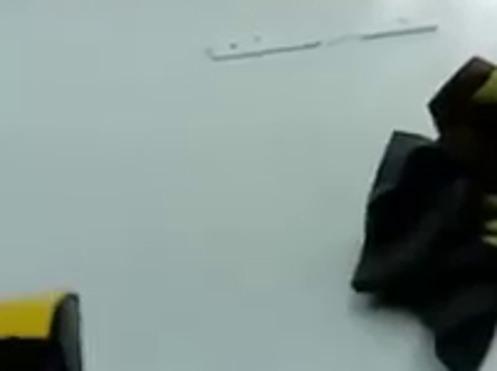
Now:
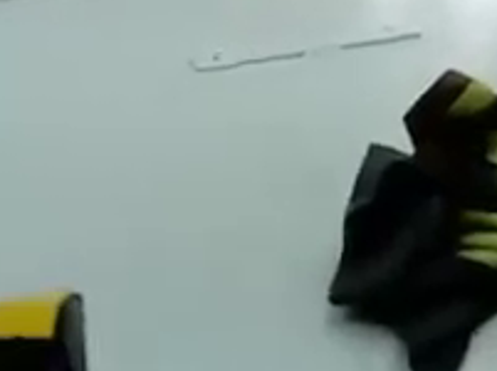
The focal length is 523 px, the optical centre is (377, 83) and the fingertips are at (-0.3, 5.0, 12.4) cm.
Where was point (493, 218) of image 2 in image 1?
out of view
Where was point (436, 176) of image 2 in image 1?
[461, 159]
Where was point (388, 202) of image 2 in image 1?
[413, 186]
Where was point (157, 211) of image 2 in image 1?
[172, 199]
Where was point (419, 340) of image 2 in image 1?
[445, 325]
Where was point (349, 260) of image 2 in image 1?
[373, 246]
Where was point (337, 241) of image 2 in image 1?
[360, 227]
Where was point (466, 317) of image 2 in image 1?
[493, 302]
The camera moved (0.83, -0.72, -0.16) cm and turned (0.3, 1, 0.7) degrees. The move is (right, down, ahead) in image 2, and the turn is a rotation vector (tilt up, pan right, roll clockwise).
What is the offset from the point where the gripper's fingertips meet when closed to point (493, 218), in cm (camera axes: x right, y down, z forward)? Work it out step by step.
Match in image 1: out of view, so can't triangulate
Estimated depth ≈ 26.7 cm
Right of the camera ≈ 6.2 cm
Down from the camera ≈ 7.2 cm
Offset = (right, down, depth) - fingertips = (6.2, 7.2, 26.7) - (-0.3, 5.0, 12.4) = (6.5, 2.2, 14.3) cm
Between the fingers? no
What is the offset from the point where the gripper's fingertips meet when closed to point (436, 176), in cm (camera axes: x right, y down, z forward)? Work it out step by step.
Match in image 1: (461, 159)
Lens distortion: small
Corrected for the turn = (461, 159) rotated by (-0.3, -1, -0.7) degrees = (453, 161)
Shift in x = 453 - 436 = 17 px
Pixels from centre = 453 - 377 = 76 px
Depth = (focal length * move right - pixels from centre * move ahead) / shift = (523 * 0.83 - 76 * (-0.16)) / 17 = (434.09 - (-12.16)) / 17 = 446.25 / 17 = 26.2 cm
Right of the camera = (x - centre x) * depth / focal length = (436 - 377) * 26.2 / 523 = 3.0 cm
Down from the camera = (y - centre y) * depth / focal length = (176 - 83) * 26.2 / 523 = 4.7 cm
Offset = (right, down, depth) - fingertips = (3.0, 4.7, 26.2) - (-0.3, 5.0, 12.4) = (3.3, -0.3, 13.8) cm
Between the fingers? no
